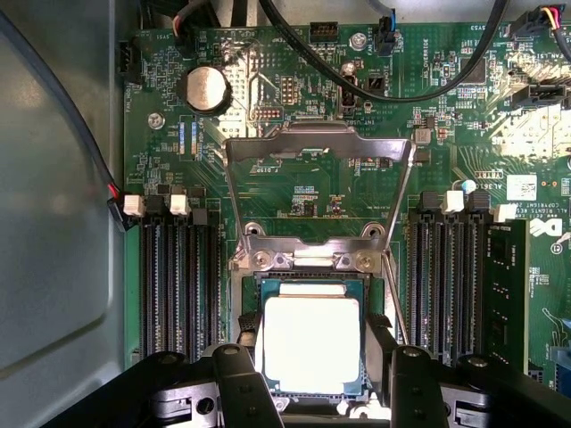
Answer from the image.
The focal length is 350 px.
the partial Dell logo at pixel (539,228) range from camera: 16 cm
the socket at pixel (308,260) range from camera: 16 cm
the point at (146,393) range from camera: 8 cm
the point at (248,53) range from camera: 16 cm
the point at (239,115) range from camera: 16 cm
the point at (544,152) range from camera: 16 cm
